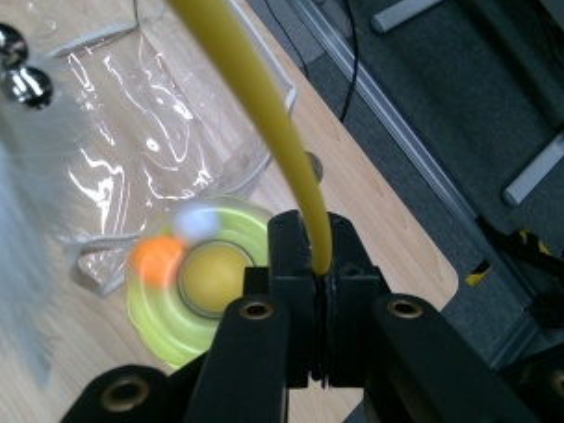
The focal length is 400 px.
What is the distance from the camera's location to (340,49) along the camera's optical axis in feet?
4.545

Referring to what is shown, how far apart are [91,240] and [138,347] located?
0.120 metres

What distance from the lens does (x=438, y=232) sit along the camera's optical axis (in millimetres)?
1359

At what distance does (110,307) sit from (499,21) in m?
1.861

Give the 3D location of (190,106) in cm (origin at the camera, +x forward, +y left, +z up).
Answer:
(47.4, 10.8, 12.4)

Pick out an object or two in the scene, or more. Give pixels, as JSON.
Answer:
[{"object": "yellow wand", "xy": [262, 104]}, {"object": "orange ball", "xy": [158, 258]}, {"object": "white ball", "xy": [199, 219]}]

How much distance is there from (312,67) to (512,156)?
2.710 ft

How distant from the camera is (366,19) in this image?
4.753 feet

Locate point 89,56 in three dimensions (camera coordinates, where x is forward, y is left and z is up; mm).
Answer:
(448, 216, 174)

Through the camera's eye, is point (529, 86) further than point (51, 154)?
Yes

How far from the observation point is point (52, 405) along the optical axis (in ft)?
1.213

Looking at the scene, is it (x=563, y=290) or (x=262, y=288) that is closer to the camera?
(x=262, y=288)

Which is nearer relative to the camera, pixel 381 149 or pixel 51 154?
pixel 51 154

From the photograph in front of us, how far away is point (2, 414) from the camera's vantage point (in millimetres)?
356

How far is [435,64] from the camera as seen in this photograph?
1500 millimetres

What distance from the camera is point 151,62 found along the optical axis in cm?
47.0

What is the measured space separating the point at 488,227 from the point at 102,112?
1.315 metres

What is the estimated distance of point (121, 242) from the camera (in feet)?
1.375
